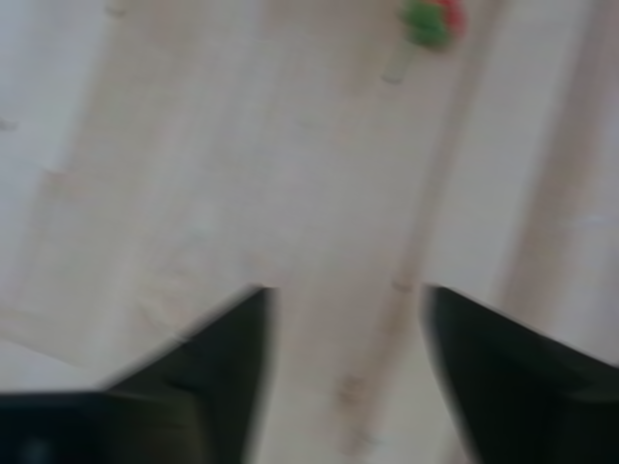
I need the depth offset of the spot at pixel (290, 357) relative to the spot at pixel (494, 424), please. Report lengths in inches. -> 5.2
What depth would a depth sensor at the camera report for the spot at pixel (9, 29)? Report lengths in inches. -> 9.1
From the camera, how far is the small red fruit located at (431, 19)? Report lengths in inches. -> 7.7
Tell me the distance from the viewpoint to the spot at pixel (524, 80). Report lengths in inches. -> 8.1
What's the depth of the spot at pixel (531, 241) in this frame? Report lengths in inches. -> 7.9
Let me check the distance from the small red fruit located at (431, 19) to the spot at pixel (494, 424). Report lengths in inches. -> 7.2
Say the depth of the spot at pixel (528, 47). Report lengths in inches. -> 8.2
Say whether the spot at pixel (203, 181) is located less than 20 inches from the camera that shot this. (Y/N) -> Y.
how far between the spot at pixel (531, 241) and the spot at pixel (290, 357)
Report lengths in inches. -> 5.2
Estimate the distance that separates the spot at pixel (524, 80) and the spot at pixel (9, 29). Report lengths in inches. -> 10.9
